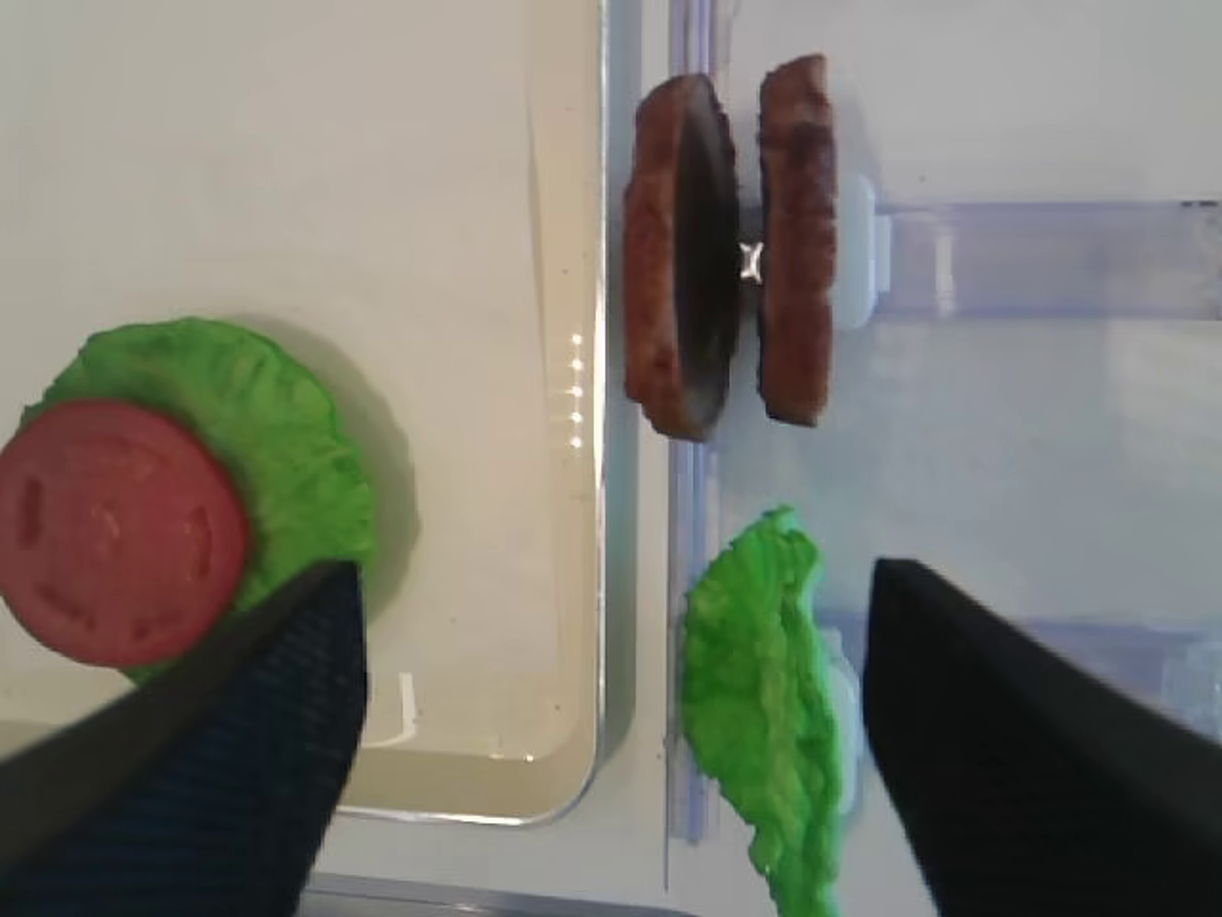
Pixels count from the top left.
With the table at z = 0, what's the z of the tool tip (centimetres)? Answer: 18 centimetres
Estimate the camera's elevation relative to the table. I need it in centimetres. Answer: 29 centimetres
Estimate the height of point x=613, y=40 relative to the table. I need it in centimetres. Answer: 0 centimetres
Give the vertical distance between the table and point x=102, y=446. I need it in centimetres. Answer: 3 centimetres
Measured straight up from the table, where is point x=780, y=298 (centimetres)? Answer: 9 centimetres
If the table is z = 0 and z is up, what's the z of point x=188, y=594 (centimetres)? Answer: 3 centimetres
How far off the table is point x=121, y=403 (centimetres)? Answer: 3 centimetres
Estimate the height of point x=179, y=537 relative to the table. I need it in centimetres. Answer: 3 centimetres
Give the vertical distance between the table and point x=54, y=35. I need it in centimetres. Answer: 0 centimetres
